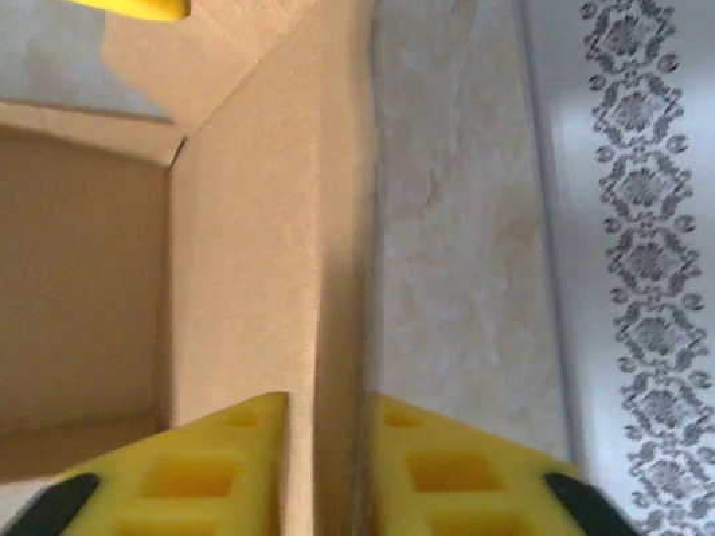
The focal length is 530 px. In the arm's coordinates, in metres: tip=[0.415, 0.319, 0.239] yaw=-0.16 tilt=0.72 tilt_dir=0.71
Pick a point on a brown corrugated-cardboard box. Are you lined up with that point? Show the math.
Brown corrugated-cardboard box: at (109, 277)
Spot straight below the gripper: (125, 316)
Gap right in the image ≈ -0.008 m
Gap up in the image ≈ 0.020 m
Image right, in the arm's axes = (cos(yaw), sin(yaw)) = (cos(-0.16), sin(-0.16)) = (0.987, -0.159)
Image up, in the arm's axes = (-sin(yaw), cos(yaw)) = (0.159, 0.987)
Move = gap right × image right + gap up × image up = -0.008 × (0.987, -0.159) + 0.020 × (0.159, 0.987) = (-0.005, 0.021) m
Goal = tip + move = (0.415, 0.319) + (-0.005, 0.021) = (0.410, 0.340) m
Distance to move = √((-0.005)² + 0.021²) = 0.022 m
Lined up (within 0.02 m)? 0.022 ≥ 0.02, so no
